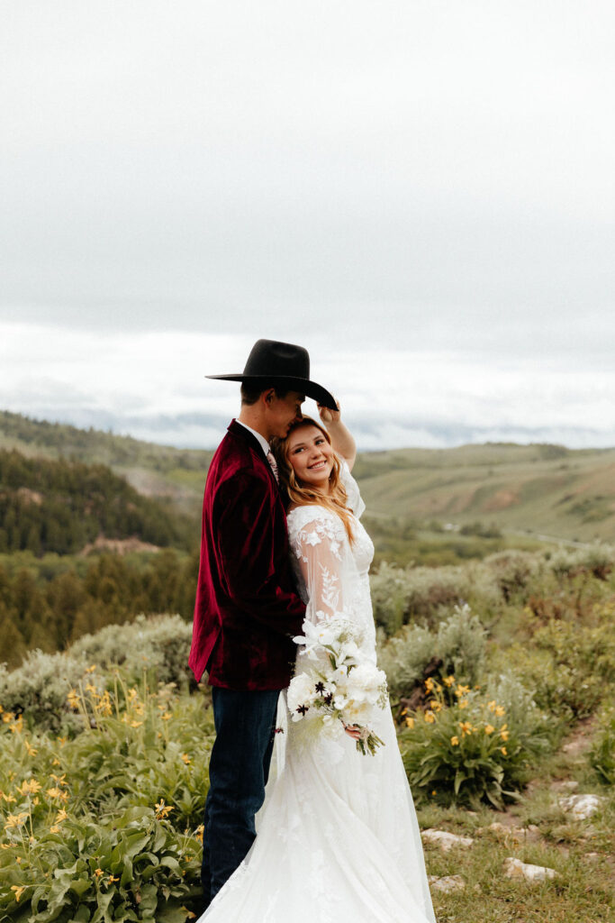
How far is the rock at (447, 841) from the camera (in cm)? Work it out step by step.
Opposite edges: (421, 834), (470, 846)
Real span ≈ 30.9 cm
Apparent span = sqrt((470 - 421)^2 + (846 - 834)^2) = 50 px
Focal length ≈ 750 px
Depth = focal length * real span / apparent span = 750 * 30.9 / 50 = 463.5 cm
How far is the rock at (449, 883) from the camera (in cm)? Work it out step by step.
Opposite edges: (430, 885), (464, 882)
Real span ≈ 18.6 cm
Apparent span = sqrt((464 - 430)^2 + (885 - 882)^2) = 34 px
Depth = focal length * real span / apparent span = 750 * 18.6 / 34 = 410.3 cm
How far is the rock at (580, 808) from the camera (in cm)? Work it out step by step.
Opposite edges: (558, 803), (601, 801)
Real span ≈ 27.4 cm
Apparent span = sqrt((601 - 558)^2 + (803 - 801)^2) = 43 px
Depth = focal length * real span / apparent span = 750 * 27.4 / 43 = 477.9 cm
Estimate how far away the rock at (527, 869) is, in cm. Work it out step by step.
Opposite edges: (504, 863), (554, 878)
Real span ≈ 28.1 cm
Apparent span = sqrt((554 - 504)^2 + (878 - 863)^2) = 52 px
Depth = focal length * real span / apparent span = 750 * 28.1 / 52 = 405.3 cm
